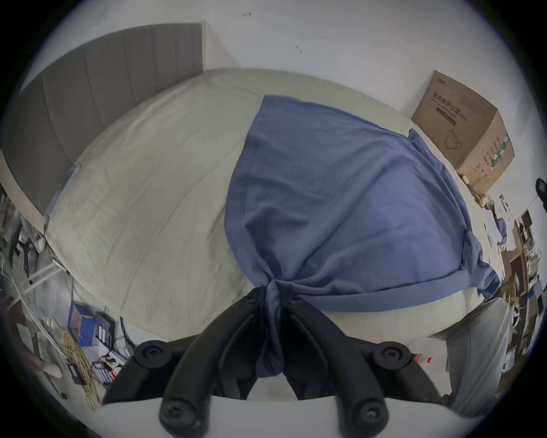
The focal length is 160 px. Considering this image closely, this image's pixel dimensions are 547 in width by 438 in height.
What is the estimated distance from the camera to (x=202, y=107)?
301 millimetres

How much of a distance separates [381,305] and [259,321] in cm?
12.9

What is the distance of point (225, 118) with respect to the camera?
27.2 cm

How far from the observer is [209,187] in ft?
0.583

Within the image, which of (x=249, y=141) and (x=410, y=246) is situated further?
(x=249, y=141)

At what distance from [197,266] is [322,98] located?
585mm

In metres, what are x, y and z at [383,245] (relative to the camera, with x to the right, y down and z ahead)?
(0.127, 0.030, 0.158)

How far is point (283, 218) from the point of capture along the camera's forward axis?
161 mm

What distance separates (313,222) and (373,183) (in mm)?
135

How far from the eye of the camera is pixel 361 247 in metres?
0.153

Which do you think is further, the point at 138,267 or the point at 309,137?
the point at 309,137

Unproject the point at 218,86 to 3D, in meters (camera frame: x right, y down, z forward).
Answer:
(-0.188, -0.448, 0.405)

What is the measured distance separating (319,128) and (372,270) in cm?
27.6

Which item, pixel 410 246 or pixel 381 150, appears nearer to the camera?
pixel 410 246

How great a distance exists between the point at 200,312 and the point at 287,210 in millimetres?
128

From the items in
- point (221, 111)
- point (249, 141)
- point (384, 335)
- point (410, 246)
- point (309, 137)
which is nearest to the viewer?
point (384, 335)

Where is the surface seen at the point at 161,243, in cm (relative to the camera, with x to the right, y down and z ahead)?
(-11.3, 2.3, 13.6)

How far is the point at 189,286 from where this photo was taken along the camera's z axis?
121 millimetres

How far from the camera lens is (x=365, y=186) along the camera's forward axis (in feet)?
0.663

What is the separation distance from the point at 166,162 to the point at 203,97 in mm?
299

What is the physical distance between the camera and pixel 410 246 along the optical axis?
6.41 inches

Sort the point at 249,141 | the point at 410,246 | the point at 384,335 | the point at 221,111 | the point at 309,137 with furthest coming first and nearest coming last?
the point at 221,111, the point at 309,137, the point at 249,141, the point at 410,246, the point at 384,335

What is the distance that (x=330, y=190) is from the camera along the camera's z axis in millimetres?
193
